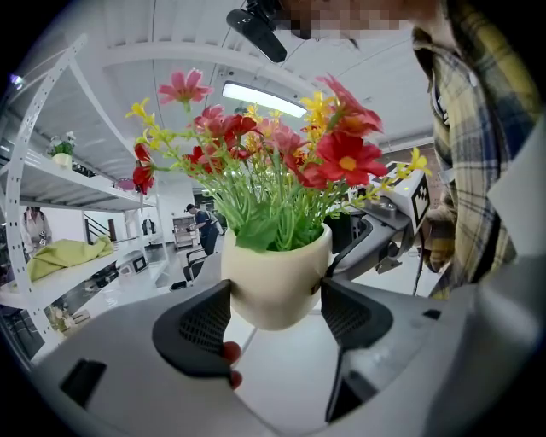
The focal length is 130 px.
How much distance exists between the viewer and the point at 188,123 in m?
1.790

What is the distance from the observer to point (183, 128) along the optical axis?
6.179ft

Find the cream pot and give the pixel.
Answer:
(276, 276)

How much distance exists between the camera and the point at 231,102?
160.1 centimetres

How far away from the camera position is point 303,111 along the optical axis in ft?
5.176
